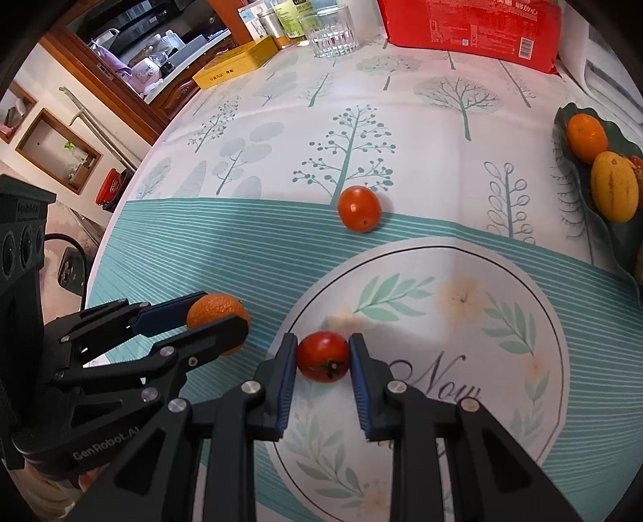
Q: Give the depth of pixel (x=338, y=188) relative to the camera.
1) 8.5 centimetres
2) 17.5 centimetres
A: 2) 17.5 centimetres
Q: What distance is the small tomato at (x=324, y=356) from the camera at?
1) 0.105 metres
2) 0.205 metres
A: 1) 0.105 metres
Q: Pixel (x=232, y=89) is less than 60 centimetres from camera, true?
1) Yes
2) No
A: 1) Yes
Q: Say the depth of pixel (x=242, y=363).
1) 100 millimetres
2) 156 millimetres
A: 2) 156 millimetres
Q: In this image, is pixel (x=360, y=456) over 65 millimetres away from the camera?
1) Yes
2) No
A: 1) Yes
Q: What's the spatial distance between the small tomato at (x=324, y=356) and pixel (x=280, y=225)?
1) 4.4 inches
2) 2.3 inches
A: 1) 4.4 inches
